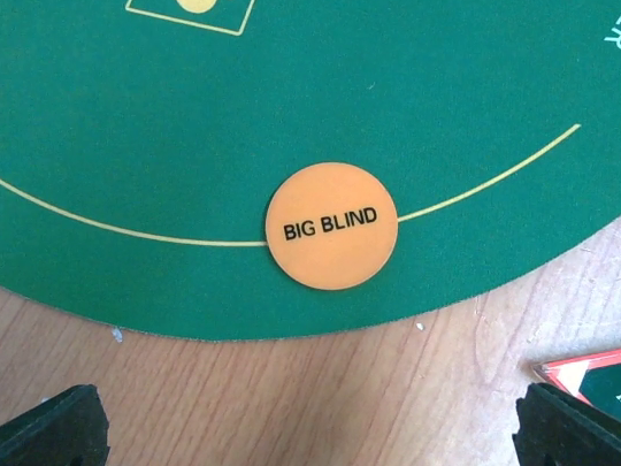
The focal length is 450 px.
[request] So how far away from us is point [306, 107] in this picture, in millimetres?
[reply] 184 mm.
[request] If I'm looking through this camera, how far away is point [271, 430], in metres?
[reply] 0.16 m.
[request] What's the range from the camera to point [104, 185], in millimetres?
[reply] 180 mm.
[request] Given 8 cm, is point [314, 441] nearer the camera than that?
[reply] No.
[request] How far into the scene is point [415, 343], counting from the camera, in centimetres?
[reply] 16 cm.
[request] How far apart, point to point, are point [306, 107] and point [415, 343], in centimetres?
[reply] 10 cm.
